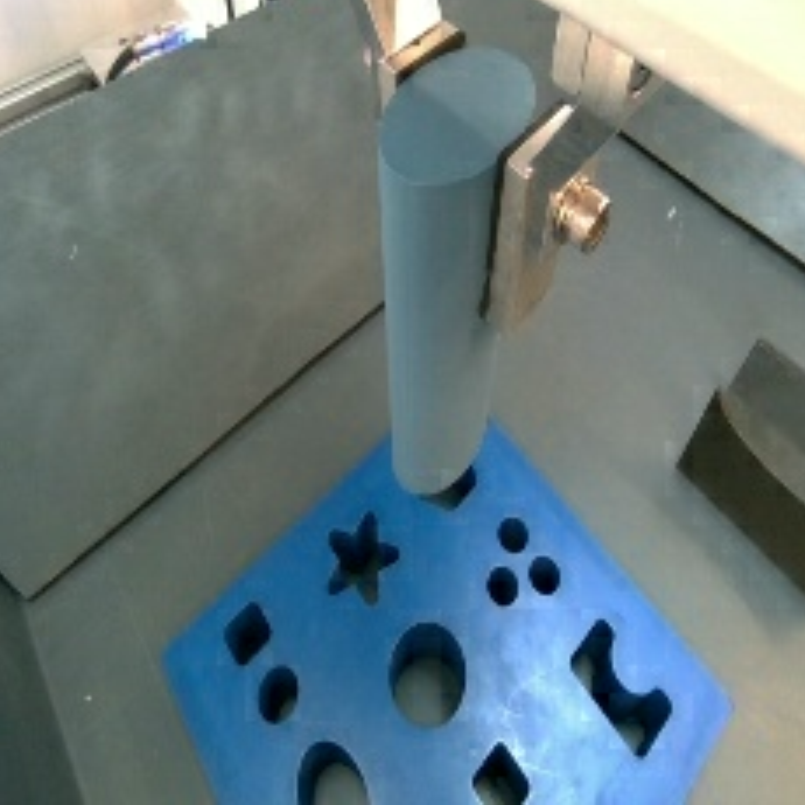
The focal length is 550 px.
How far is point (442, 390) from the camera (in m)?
0.155
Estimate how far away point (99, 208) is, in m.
0.376
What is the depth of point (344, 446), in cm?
43.4
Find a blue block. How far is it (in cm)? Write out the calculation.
Position in the image: (568, 684)
Edge pixels: (201, 616), (659, 616)
Span in pixels = 659 - 201 = 458 px
True span ≈ 26.9 cm
Depth = focal length * true span / span in pixels = 550 * 26.9 / 458 = 32.3 cm
